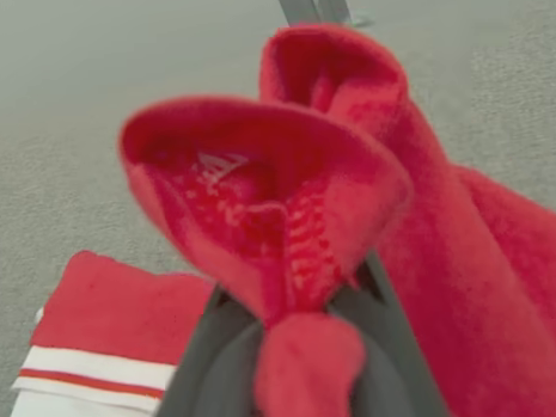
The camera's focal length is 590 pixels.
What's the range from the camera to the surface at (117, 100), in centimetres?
From the viewpoint of this photo, the surface at (117, 100) is 43.9 centimetres away.
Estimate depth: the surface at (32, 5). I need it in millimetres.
In camera coordinates, the surface at (32, 5) has a depth of 760 millimetres.
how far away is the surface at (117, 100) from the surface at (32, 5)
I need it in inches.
The 3D distance between the surface at (32, 5) and the surface at (117, 100) comes to 16.7 inches.
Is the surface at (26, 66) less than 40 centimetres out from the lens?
Nope
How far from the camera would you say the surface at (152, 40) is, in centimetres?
In this image, the depth of the surface at (152, 40) is roughly 76.7 centimetres.
